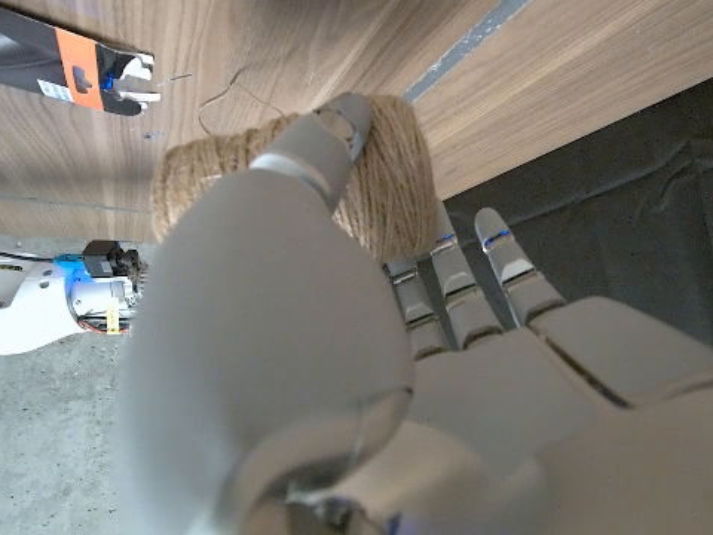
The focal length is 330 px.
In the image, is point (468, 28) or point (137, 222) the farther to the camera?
point (137, 222)

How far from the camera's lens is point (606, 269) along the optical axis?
0.394 m

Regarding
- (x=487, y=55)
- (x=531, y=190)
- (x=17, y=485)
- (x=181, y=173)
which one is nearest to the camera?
(x=181, y=173)

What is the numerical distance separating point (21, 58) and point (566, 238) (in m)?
0.575

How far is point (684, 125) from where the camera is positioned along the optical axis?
0.339 metres

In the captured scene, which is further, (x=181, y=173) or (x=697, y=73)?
(x=697, y=73)

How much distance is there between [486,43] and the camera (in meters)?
0.279

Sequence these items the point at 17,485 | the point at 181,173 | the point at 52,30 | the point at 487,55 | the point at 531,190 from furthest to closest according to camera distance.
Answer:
the point at 17,485, the point at 531,190, the point at 487,55, the point at 52,30, the point at 181,173

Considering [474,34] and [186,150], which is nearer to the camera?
[186,150]

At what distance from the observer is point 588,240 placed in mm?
413

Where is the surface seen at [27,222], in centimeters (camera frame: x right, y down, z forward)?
(-56.4, -7.1, 63.0)

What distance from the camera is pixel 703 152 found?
32.3 cm

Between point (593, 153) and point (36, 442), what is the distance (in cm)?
103.6

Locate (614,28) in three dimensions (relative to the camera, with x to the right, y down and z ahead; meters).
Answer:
(0.219, -0.186, 0.265)

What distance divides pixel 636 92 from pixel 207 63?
17.29 inches

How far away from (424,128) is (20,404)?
0.840 metres

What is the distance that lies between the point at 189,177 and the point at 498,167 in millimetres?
491

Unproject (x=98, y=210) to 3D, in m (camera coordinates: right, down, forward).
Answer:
(-0.428, -0.087, 0.600)

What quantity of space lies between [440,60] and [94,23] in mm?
263

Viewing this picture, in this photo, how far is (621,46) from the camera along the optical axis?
0.284 m

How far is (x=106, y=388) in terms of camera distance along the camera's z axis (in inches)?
28.53

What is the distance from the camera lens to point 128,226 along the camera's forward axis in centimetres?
68.4

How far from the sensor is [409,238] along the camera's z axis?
12.6 cm
